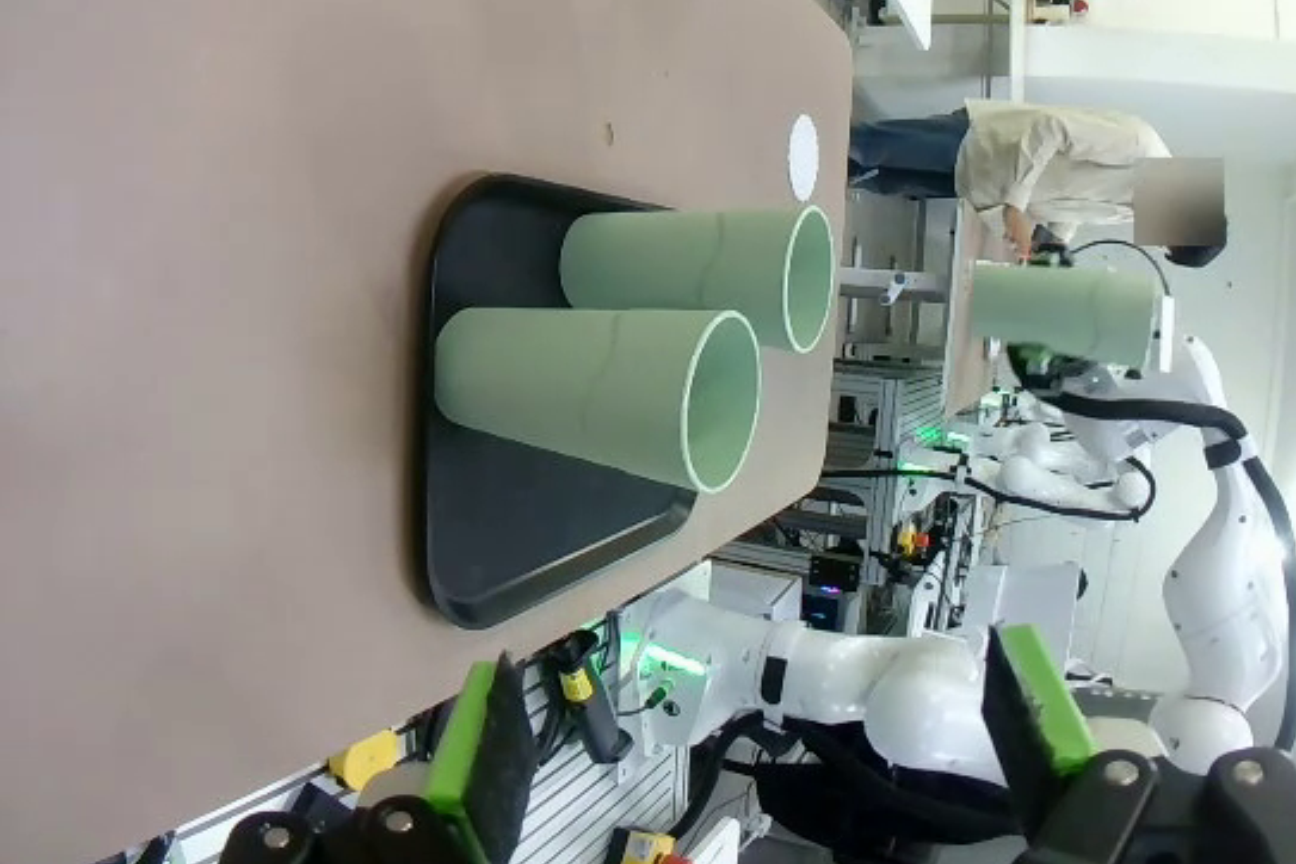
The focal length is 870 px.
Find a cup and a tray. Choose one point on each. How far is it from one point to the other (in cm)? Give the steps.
Cup: at (645, 390), depth ≈ 37.3 cm
Tray: at (516, 521), depth ≈ 52.3 cm
Difference across the image ≈ 13.8 cm
Depth difference = 52.3 - 37.3 = 15.0 cm
Distance = sqrt(difference across the image^2 + depth difference^2) = sqrt(13.8^2 + 15.0^2) = 20.4 cm
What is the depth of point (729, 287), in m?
0.476
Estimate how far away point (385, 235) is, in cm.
39.9
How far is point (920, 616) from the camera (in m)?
2.579
